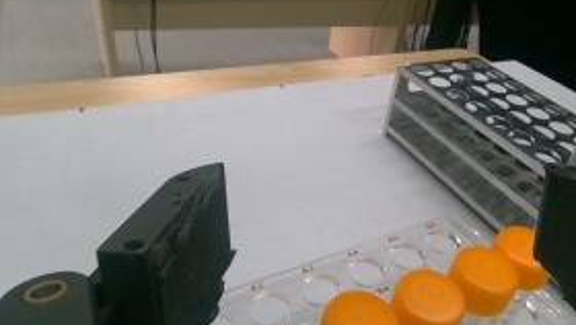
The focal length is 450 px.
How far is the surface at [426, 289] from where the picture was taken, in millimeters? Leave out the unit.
123
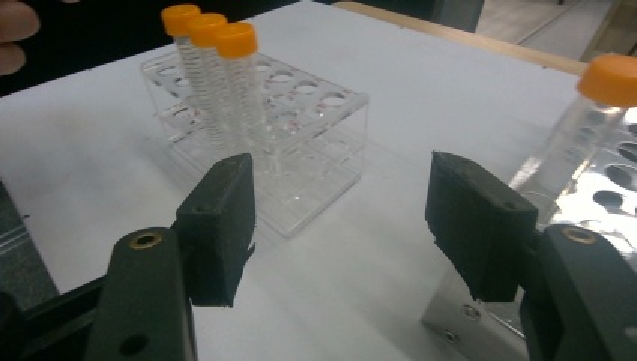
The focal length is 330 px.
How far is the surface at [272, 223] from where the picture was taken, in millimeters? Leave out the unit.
227
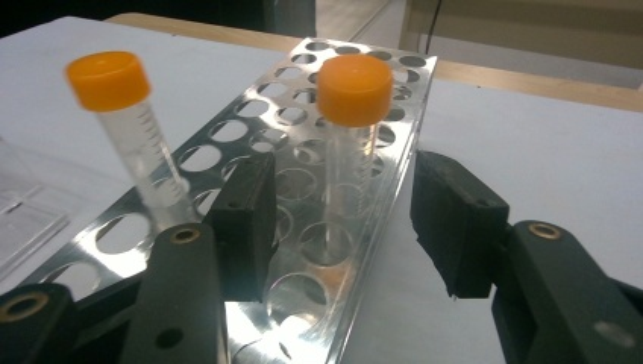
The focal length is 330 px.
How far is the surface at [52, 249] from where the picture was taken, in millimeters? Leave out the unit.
203
